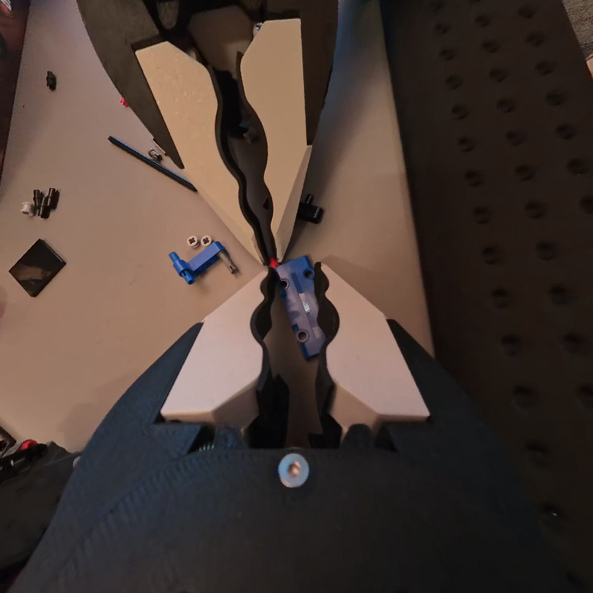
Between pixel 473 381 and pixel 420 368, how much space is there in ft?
0.200

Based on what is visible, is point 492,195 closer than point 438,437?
No

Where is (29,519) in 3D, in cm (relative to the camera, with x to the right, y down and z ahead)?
(-11.6, 9.7, 10.9)

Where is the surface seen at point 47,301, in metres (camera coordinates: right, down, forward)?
(-0.174, 0.004, 0.174)

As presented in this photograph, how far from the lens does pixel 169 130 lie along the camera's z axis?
108 mm

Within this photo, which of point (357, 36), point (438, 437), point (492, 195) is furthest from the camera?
point (357, 36)

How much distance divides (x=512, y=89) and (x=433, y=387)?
0.175 meters

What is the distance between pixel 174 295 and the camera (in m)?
0.162

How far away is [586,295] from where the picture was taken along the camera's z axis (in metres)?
0.110

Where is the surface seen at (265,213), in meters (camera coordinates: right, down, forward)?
(-0.021, -0.055, 0.166)

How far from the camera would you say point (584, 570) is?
9.0cm

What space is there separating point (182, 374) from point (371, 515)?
2.25 inches

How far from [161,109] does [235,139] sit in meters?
0.088

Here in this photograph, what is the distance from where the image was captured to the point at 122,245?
0.579 ft

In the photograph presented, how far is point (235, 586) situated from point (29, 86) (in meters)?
0.389

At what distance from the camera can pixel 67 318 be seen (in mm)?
169

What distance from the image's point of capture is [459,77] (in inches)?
5.72

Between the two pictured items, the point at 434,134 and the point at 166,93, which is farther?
the point at 434,134

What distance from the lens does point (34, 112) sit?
0.222 meters

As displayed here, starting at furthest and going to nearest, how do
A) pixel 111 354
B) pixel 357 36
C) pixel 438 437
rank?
pixel 357 36 > pixel 111 354 > pixel 438 437

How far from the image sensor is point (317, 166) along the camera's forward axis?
0.168 m

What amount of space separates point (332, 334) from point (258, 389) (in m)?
0.040
